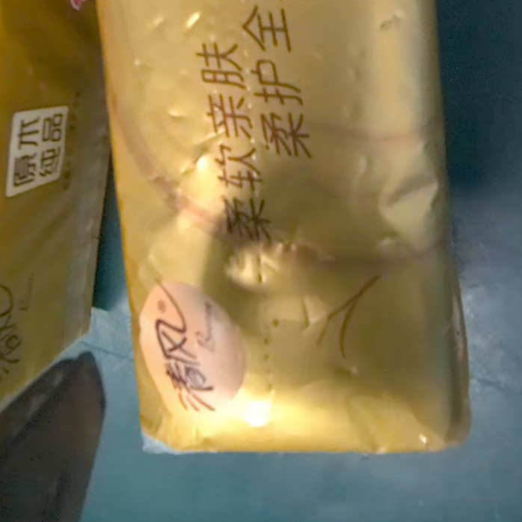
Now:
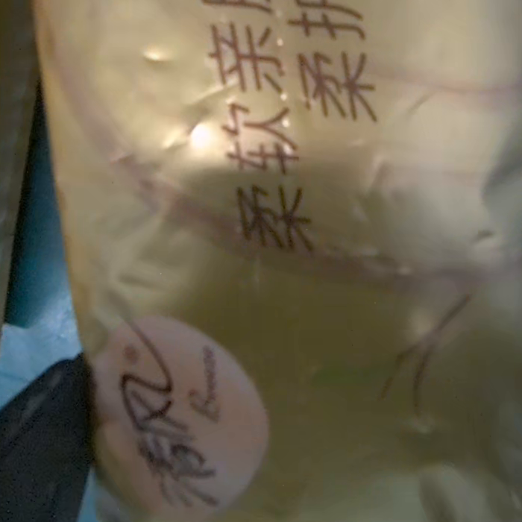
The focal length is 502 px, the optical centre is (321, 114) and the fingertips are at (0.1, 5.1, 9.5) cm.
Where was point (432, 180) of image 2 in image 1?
[349, 197]
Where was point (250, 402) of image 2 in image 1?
[234, 341]
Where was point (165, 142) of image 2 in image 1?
[181, 168]
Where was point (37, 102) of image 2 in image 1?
[108, 142]
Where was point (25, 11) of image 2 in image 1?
[101, 79]
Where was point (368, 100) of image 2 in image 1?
[305, 144]
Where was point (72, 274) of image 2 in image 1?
[127, 255]
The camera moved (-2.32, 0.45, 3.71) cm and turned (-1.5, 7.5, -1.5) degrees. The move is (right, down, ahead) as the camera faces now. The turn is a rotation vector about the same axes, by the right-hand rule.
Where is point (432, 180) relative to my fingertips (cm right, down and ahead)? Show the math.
Same point in image 1: (349, 197)
Lens distortion: small
With the camera's turn undone = (349, 197) rotated by (1.5, -7.5, 1.5) degrees = (281, 183)
Disparity in x = 281 - 432 = -151 px
Pixels from centre = 281 - 321 = -40 px
Depth = (focal length * move right - pixels from centre * move ahead) / disparity = (502 * (-2.32) - (-40) * 3.71) / (-151) = (-1164.64 - (-148.4)) / (-151) = -1016.24 / (-151) = 6.7 cm
Right of the camera = (x - centre x) * depth / focal length = (432 - 321) * 6.7 / 502 = 1.5 cm
Down from the camera = (y - centre y) * depth / focal length = (180 - 114) * 6.7 / 502 = 0.9 cm
Offset = (right, down, depth) - fingertips = (1.5, 0.9, 6.7) - (0.1, 5.1, 9.5) = (1.4, -4.2, -2.8) cm
Is that point where the fingertips would close? no
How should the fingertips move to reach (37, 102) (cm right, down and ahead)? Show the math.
Same point in image 1: (108, 142)
Lens distortion: small, but non-square pixels can throw off triangulation
Estimated depth ≈ 15.5 cm
Right of the camera = (x - centre x) * depth / focal length = (37 - 321) * 15.5 / 502 = -8.8 cm
Down from the camera = (y - centre y) * depth / focal length = (102 - 114) * 15.5 / 502 = -0.4 cm
Offset = (right, down, depth) - fingertips = (-8.8, -0.4, 15.5) - (0.1, 5.1, 9.5) = (-8.9, -5.5, 6.0) cm
Is that point where the fingertips would close? no
